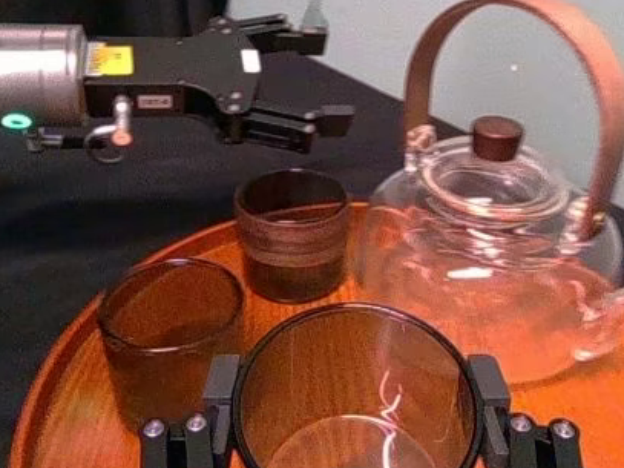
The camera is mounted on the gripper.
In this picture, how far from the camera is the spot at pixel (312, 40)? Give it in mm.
400 millimeters.

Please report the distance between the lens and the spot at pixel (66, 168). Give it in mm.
548 millimeters.

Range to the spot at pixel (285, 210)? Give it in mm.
405 millimeters.

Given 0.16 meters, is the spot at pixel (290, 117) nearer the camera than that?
Nope.

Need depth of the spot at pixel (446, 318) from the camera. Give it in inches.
11.9 inches.

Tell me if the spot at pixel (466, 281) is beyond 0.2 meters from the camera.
Yep.

